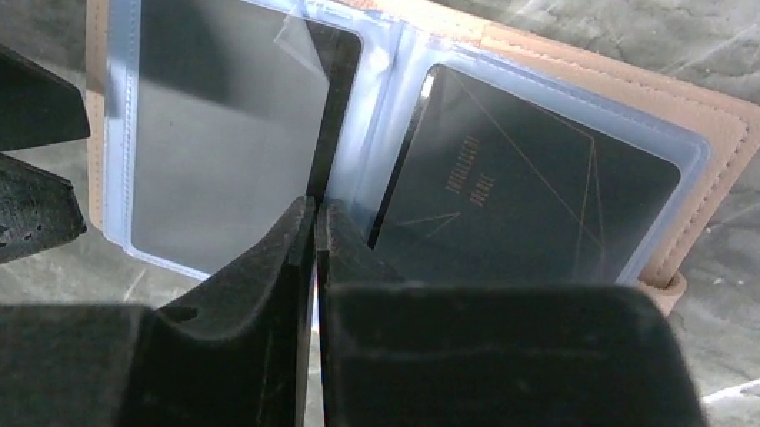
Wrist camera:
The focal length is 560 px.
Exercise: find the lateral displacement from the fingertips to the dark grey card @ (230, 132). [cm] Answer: 2.5 to the left
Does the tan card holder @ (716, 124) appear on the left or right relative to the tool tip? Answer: right
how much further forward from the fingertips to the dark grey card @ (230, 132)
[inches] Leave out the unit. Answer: 0.5
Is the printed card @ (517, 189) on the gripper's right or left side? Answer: right
